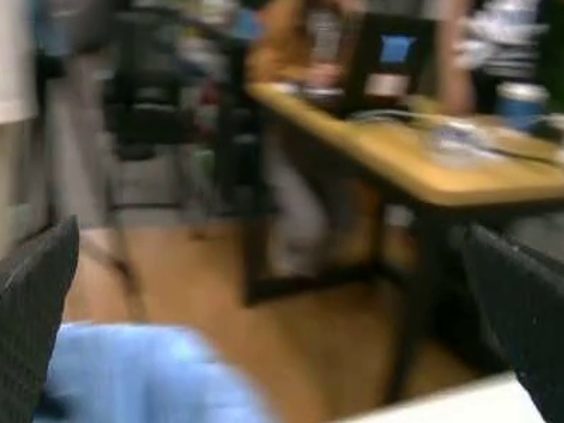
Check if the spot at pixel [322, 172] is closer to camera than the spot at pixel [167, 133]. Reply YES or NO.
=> YES.
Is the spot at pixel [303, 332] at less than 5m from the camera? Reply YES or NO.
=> YES.
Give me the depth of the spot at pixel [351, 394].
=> 1.65m.
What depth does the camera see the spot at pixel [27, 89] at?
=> 0.75m.
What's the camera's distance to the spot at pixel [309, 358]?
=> 1.75m.
